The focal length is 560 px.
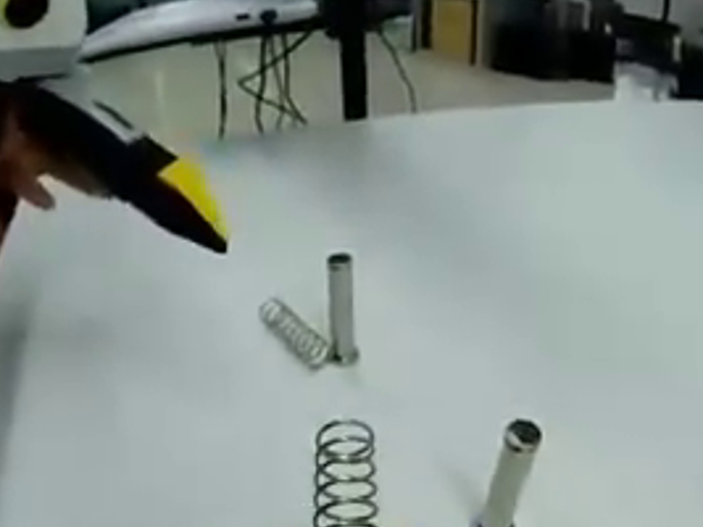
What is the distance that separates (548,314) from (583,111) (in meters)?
0.551

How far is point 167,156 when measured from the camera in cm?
25.2

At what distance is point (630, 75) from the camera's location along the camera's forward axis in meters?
4.806

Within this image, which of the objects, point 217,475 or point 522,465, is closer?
point 522,465

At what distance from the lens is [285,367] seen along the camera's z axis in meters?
0.278

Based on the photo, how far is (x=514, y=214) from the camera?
1.429ft

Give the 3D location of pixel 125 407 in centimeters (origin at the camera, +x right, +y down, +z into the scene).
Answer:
(-11.0, 6.9, 24.9)

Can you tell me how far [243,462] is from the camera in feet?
0.728

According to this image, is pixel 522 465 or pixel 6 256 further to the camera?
pixel 6 256

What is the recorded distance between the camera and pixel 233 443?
0.232 metres

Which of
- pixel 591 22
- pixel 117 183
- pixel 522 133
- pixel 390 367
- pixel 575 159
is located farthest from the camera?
pixel 591 22

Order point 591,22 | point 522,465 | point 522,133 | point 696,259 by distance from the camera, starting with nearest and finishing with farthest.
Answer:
1. point 522,465
2. point 696,259
3. point 522,133
4. point 591,22

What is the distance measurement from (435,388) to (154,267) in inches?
8.49

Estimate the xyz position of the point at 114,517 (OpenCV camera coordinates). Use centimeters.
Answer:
(-9.5, 10.2, 19.3)

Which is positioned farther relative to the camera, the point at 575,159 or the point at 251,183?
the point at 575,159

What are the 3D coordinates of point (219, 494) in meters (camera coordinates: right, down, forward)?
(-0.053, 0.093, 0.207)

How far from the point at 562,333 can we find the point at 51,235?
1.298 ft

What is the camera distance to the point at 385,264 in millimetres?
366

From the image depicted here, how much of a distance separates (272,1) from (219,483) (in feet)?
1.512

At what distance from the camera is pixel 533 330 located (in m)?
0.301

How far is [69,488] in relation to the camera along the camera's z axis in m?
0.203

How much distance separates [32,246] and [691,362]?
1.566ft

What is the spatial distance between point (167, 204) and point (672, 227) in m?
0.397
